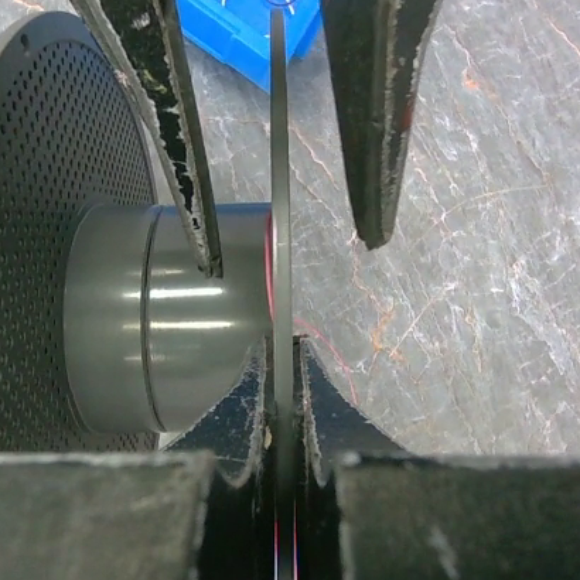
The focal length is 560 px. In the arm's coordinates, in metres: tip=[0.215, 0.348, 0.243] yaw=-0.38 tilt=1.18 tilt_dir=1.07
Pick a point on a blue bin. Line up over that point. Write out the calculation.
Blue bin: pixel (232, 30)
Where the gripper would land: (188, 410)
Error right in the picture ≈ 0.012 m
Error up in the picture ≈ 0.246 m
Picture right, in the arm's axes = (cos(yaw), sin(yaw)) = (cos(-0.38), sin(-0.38)) = (0.929, -0.371)
Picture up, in the arm's axes = (-sin(yaw), cos(yaw)) = (0.371, 0.929)
Move = error right × picture right + error up × picture up = 0.012 × (0.929, -0.371) + 0.246 × (0.371, 0.929) = (0.102, 0.224) m
New position = tip + move = (0.215, 0.348) + (0.102, 0.224) = (0.317, 0.572) m
Length of the move = √(0.102² + 0.224²) = 0.246 m
Lined up already (within 0.02 m)? 0.246 ≥ 0.02, so no
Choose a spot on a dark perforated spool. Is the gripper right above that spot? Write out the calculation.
Dark perforated spool: pixel (54, 143)
Where the gripper would land: (188, 410)
Error right in the picture ≈ -0.064 m
Error up in the picture ≈ 0.057 m
Picture right, in the arm's axes = (cos(yaw), sin(yaw)) = (cos(-0.38), sin(-0.38)) = (0.929, -0.371)
Picture up, in the arm's axes = (-sin(yaw), cos(yaw)) = (0.371, 0.929)
Move = error right × picture right + error up × picture up = -0.064 × (0.929, -0.371) + 0.057 × (0.371, 0.929) = (-0.038, 0.077) m
New position = tip + move = (0.215, 0.348) + (-0.038, 0.077) = (0.177, 0.425) m
Length of the move = √((-0.038)² + 0.077²) = 0.086 m
Lined up (within 0.02 m)? 0.086 ≥ 0.02, so no
